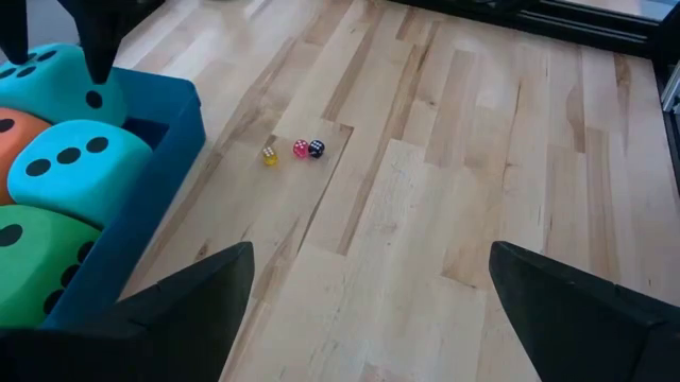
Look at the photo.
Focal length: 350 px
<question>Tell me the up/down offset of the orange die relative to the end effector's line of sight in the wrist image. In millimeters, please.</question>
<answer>up 11 millimetres</answer>
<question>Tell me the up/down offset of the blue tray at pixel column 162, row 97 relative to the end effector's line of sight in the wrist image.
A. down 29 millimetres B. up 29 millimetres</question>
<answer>B</answer>
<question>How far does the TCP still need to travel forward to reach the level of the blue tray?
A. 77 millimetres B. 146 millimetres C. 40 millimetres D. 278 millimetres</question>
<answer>D</answer>
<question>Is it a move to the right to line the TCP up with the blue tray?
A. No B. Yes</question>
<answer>A</answer>
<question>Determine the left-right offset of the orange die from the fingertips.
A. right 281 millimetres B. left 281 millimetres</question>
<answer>B</answer>
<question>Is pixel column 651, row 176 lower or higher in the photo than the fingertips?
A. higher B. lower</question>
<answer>A</answer>
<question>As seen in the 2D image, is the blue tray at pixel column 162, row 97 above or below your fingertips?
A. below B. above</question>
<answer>B</answer>
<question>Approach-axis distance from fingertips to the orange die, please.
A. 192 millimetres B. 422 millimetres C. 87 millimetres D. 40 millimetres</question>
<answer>A</answer>
